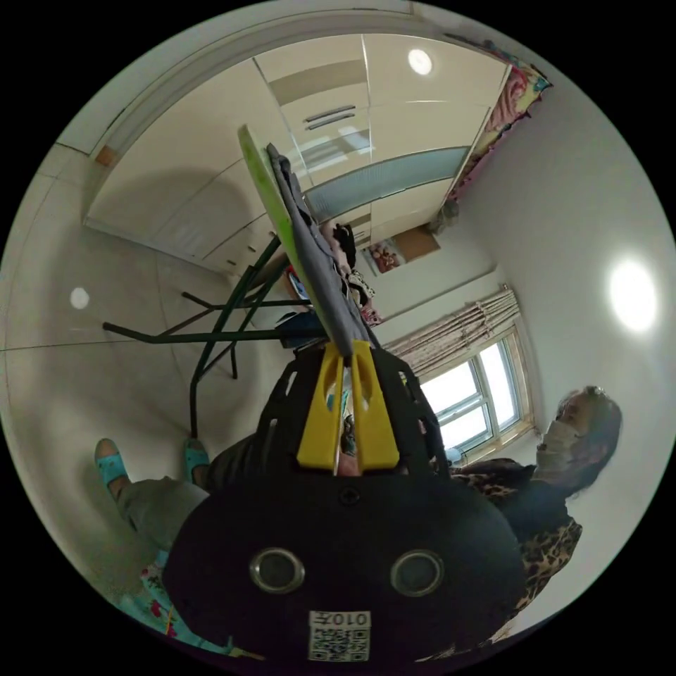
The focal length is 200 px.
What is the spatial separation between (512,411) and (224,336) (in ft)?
15.26

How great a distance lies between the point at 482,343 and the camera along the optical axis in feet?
8.27

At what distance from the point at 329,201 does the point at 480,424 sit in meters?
4.17

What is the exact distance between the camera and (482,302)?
2.38 metres

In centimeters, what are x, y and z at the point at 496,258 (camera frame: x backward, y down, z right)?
(-240.3, -139.8, 252.0)

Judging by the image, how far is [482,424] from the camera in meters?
3.02

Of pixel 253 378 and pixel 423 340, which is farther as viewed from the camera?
pixel 423 340

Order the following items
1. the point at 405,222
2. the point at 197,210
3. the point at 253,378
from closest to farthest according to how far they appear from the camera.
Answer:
the point at 197,210
the point at 253,378
the point at 405,222

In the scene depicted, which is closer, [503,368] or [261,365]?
[261,365]

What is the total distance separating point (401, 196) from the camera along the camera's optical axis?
1585 mm

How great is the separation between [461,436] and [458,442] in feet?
0.45

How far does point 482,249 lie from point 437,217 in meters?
1.05

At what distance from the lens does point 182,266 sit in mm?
1068

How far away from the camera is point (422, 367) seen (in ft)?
8.46

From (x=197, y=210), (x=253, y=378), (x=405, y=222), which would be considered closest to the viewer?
(x=197, y=210)

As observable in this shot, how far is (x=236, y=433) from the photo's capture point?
42.80 inches

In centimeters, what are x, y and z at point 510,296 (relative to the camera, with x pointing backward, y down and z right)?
(-231.1, -76.2, 261.0)

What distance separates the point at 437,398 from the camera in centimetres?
312.1

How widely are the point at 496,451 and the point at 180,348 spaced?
14.920 ft

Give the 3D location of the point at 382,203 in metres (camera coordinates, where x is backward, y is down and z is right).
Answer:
(-1.631, -1.407, 0.419)

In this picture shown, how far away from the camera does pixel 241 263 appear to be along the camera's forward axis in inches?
60.36

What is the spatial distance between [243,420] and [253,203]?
1.44 meters

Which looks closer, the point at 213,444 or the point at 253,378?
the point at 213,444
